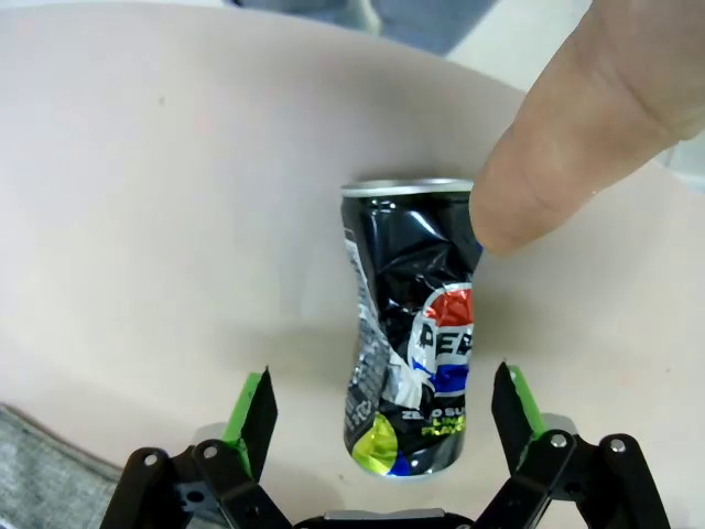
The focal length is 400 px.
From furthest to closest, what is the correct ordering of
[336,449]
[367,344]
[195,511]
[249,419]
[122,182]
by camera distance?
[336,449]
[122,182]
[367,344]
[249,419]
[195,511]

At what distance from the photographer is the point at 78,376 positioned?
192mm

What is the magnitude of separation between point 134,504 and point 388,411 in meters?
0.088

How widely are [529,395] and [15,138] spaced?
268 millimetres

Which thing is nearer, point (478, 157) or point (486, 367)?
point (478, 157)

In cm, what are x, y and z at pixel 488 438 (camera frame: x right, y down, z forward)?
(7.1, 8.3, 18.6)

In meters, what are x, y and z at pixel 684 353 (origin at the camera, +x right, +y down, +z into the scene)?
(0.190, 0.045, 0.170)

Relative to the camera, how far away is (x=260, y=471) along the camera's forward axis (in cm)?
11.5

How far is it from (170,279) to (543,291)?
168mm

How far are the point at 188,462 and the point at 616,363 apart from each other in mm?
196

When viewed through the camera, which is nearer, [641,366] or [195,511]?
[195,511]

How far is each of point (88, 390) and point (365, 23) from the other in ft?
0.778

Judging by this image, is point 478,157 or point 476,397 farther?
point 476,397

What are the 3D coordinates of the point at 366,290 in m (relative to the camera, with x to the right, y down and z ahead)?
(0.005, 0.005, 0.135)

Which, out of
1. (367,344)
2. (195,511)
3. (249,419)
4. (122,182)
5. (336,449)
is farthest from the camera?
(336,449)

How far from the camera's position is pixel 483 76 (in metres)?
0.143

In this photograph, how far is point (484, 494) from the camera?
197 mm

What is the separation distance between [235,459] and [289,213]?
0.100 m

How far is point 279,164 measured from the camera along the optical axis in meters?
0.158

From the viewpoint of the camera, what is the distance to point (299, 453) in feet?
0.637

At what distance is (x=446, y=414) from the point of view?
0.434 feet

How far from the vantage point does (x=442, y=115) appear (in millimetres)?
149

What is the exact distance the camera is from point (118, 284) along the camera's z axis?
0.175 meters
